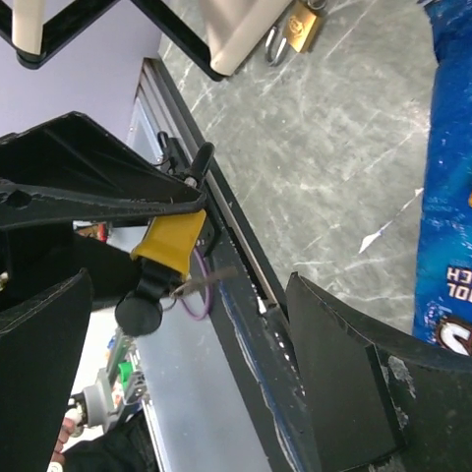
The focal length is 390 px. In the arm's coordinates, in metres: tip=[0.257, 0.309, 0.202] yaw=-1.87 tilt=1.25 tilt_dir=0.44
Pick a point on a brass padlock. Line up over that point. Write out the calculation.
Brass padlock: at (302, 22)
Where the gripper would land: (443, 255)
Gap right in the image ≈ -0.140 m
Gap up in the image ≈ 0.183 m
Image right, in the arm's axes = (cos(yaw), sin(yaw)) = (cos(-1.87), sin(-1.87)) = (-0.295, -0.956)
Image up, in the arm's axes = (-sin(yaw), cos(yaw)) = (0.956, -0.295)
Move = gap right × image right + gap up × image up = -0.140 × (-0.295, -0.956) + 0.183 × (0.956, -0.295) = (0.216, 0.080) m
New position = tip + move = (0.257, 0.309) + (0.216, 0.080) = (0.473, 0.389) m
Distance to move = √(0.216² + 0.080²) = 0.230 m
Lined up already (within 0.02 m)? 0.230 ≥ 0.02, so no
